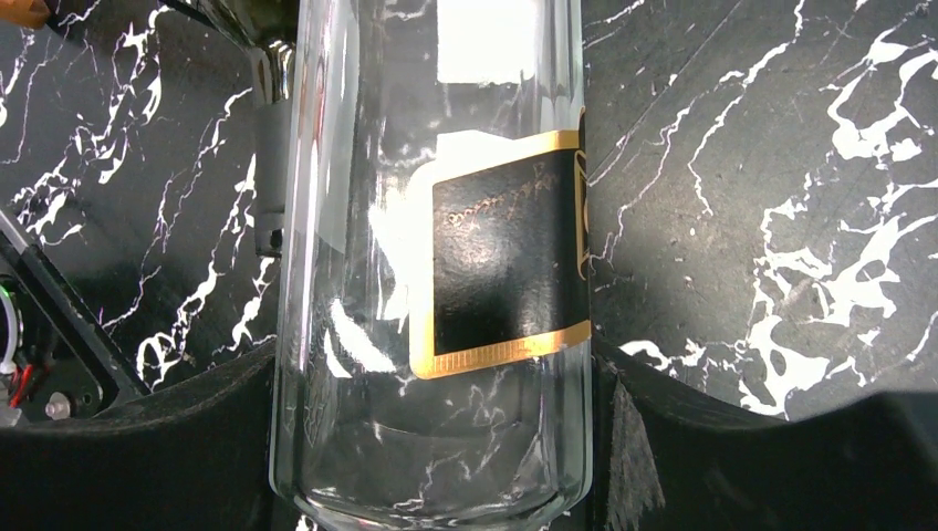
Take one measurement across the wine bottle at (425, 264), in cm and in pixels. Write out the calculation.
True size ≈ 6.2 cm
Edge pixels: (283, 264), (585, 264)
Apparent size = 585 − 283 = 302 px
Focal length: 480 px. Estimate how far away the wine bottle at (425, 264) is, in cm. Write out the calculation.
Depth = focal length × true size ÷ apparent size = 480 × 6.2 ÷ 302 = 9.9 cm
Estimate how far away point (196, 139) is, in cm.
26.7
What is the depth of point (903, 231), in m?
0.160
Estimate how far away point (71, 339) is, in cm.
30.5
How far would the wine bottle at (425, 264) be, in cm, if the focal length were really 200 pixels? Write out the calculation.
Depth = focal length × true size ÷ apparent size = 200 × 6.2 ÷ 302 = 4.1 cm
